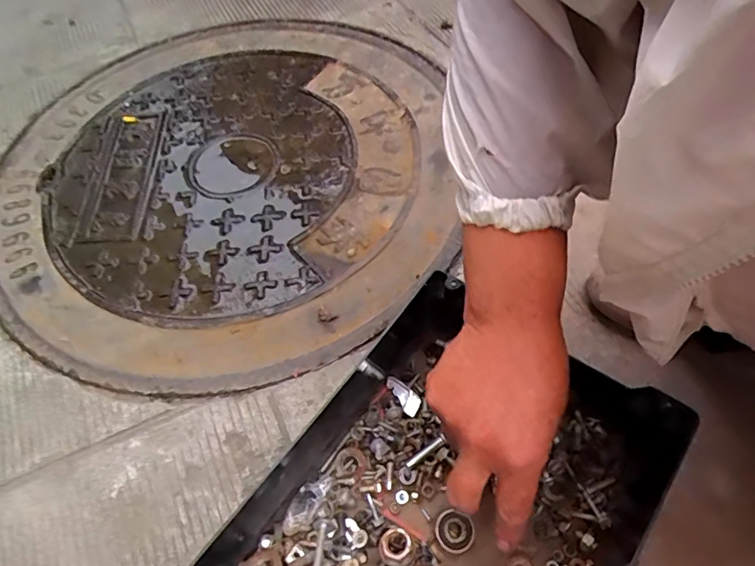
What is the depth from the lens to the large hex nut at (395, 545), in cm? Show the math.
Edges: (395, 527), (395, 562)
Actual span across the view ≈ 2.5 cm
Span in the image = 562 − 527 = 35 px
Focal length ≈ 510 px
Depth = focal length × actual span / span in the image = 510 × 2.5 / 35 = 36.4 cm
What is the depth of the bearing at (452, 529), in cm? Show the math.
Edges: (452, 508), (452, 554)
Actual span across the view ≈ 3.4 cm
Span in the image = 554 − 508 = 46 px
Depth = focal length × actual span / span in the image = 510 × 3.4 / 46 = 37.7 cm
